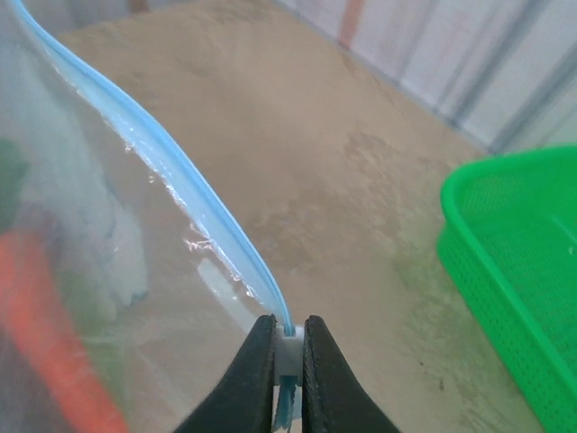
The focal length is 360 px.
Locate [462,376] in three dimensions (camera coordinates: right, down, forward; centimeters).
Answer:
(17.4, 16.1, 34.9)

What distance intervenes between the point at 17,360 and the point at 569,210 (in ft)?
2.076

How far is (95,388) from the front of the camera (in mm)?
306

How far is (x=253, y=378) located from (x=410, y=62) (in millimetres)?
657

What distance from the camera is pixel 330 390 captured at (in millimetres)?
60

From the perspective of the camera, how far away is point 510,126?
535 millimetres

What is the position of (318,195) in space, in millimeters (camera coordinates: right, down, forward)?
(41, -24, 457)

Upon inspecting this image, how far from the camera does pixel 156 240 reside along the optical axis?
0.364 meters

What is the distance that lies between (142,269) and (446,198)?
313 millimetres

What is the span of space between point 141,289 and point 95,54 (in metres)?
0.425

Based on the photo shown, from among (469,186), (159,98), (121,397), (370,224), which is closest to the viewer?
(121,397)

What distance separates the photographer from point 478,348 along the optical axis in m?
0.367

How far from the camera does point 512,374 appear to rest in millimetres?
346

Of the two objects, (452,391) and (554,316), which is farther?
(554,316)

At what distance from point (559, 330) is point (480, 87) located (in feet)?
1.177

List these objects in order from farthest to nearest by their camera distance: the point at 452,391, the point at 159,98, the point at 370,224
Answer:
the point at 159,98
the point at 370,224
the point at 452,391

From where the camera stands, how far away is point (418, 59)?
23.44 inches

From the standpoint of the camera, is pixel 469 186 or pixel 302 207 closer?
pixel 469 186

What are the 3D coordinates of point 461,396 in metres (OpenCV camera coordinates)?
(0.168, 0.175, 0.339)

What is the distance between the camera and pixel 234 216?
0.424 m

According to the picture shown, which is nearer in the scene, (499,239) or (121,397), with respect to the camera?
(121,397)

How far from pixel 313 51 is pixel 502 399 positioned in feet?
1.920

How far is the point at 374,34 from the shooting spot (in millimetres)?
637
